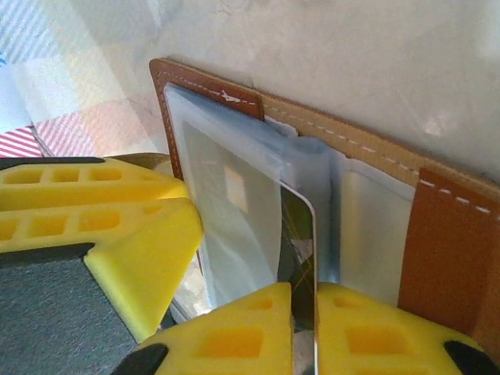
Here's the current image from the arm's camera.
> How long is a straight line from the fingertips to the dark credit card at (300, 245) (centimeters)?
2.0
